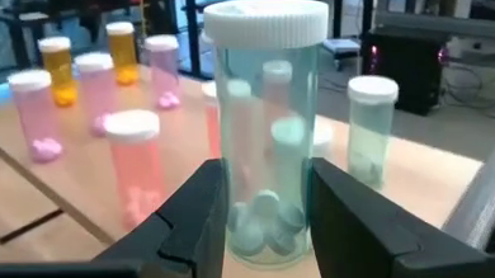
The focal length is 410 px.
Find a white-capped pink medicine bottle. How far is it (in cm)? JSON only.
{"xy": [28, 81], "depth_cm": 27.3}
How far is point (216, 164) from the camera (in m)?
0.102
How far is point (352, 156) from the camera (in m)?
0.250
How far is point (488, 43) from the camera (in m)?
2.997
